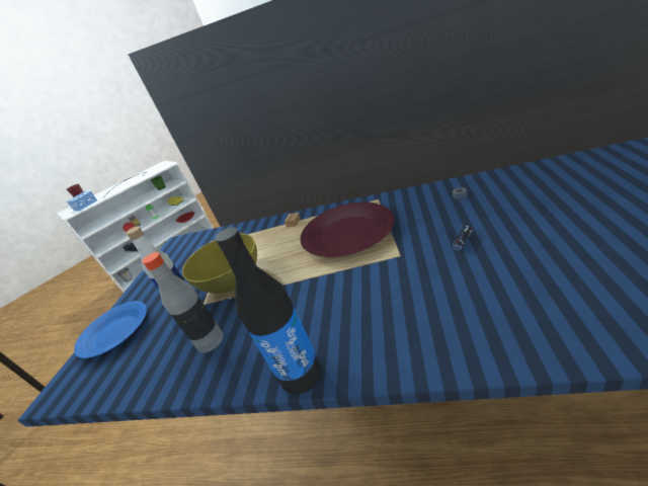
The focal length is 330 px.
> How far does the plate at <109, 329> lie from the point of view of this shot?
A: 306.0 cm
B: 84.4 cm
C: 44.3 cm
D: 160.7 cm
B
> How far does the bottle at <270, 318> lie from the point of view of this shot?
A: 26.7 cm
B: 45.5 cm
B
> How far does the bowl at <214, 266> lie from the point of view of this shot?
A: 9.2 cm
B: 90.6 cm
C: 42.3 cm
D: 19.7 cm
B
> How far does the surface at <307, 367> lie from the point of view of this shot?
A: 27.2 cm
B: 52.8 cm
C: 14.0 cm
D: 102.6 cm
B
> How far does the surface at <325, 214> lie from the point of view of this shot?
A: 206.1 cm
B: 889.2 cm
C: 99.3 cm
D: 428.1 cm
C
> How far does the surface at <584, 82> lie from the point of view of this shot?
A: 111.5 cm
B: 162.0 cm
A
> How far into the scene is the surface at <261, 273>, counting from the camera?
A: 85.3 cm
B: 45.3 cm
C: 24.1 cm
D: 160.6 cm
B
